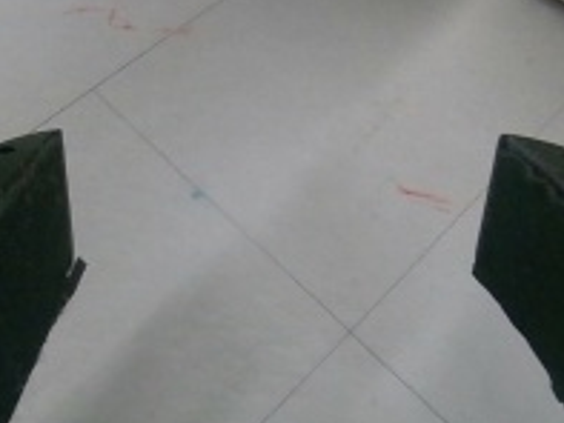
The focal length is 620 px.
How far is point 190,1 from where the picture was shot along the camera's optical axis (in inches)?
7.22

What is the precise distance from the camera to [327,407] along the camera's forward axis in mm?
134

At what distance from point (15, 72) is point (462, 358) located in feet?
0.444

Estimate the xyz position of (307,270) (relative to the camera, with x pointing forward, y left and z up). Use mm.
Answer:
(148, -6, -14)

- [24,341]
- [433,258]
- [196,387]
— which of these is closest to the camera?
[24,341]

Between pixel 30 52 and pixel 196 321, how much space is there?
9.0cm

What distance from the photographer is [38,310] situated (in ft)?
0.300

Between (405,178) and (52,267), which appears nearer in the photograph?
(52,267)

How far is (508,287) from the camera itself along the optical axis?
0.324 feet

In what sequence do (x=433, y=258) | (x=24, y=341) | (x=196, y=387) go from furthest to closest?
(x=433, y=258) → (x=196, y=387) → (x=24, y=341)

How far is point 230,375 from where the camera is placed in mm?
134

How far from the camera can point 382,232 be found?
15.6 centimetres

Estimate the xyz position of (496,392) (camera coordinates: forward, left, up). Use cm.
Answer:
(14.0, -4.7, -4.0)

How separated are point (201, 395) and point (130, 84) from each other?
8.6 centimetres

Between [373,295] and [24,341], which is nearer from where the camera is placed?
[24,341]

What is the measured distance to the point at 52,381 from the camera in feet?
0.421

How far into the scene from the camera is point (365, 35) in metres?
0.186

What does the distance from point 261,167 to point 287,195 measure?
0.010 meters

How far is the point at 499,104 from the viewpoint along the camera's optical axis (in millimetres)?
180

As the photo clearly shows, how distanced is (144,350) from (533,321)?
0.080 m

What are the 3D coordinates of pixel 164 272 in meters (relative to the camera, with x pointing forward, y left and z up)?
(0.144, 0.028, -0.014)

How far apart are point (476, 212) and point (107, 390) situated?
3.95 inches
